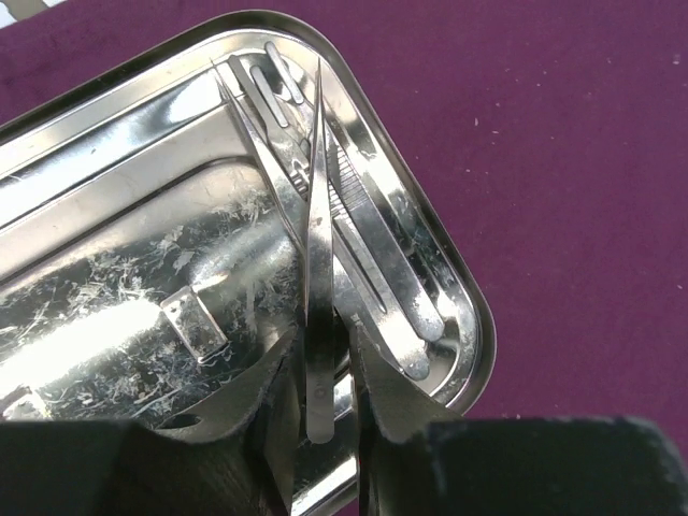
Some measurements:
Range to the spot at pixel (266,332) (centimeters)? Digits only.
15.0
Estimate the distance that separates the spot at pixel (398,163) and the spot at pixel (266,332). Measure in centimeters. Digits only.
7.8
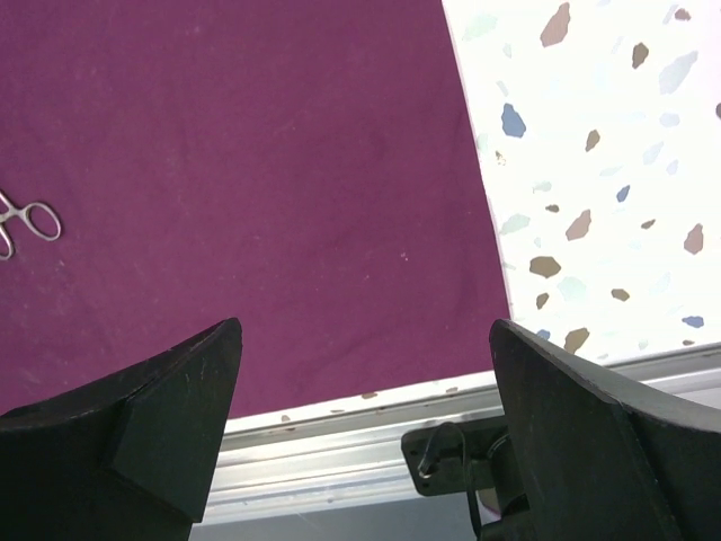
Range to the spot at pixel (701,366) (centimeters)? Digits only.
32.4
Estimate the distance that separates the spot at pixel (321,311) and the spot at pixel (28,126). Measure in centimeters. Digits only.
22.9
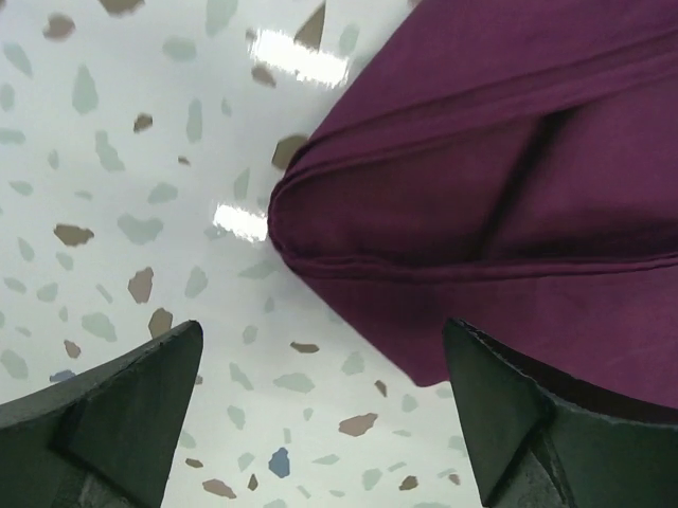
Range to the spot at pixel (387,454) (centimeters)? Digits only.
22.6
Estimate the distance that separates the spot at pixel (387,454) and the spot at pixel (411,297). Measure in centimeters. Digits only.
10.3
